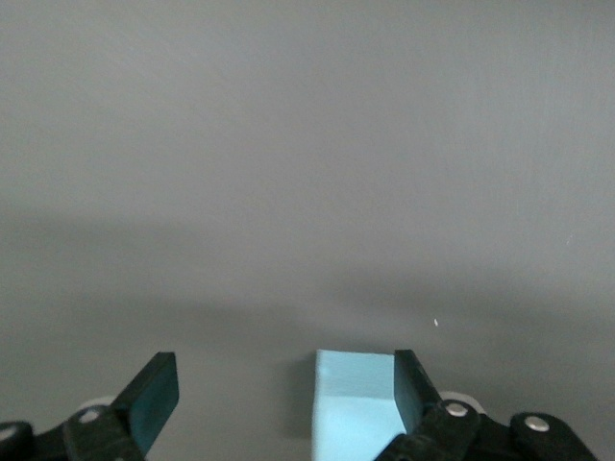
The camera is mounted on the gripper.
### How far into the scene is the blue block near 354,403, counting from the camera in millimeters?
It's about 243 millimetres away.

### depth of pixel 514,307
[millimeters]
It's roughly 273 millimetres from the lens.

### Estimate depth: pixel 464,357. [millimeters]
It's roughly 281 millimetres from the lens.

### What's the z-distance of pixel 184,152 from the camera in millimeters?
Roughly 259 millimetres.

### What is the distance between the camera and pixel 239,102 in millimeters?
It's roughly 253 millimetres from the lens.

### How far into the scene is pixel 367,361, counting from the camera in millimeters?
That's 279 millimetres.

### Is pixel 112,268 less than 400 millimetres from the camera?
Yep

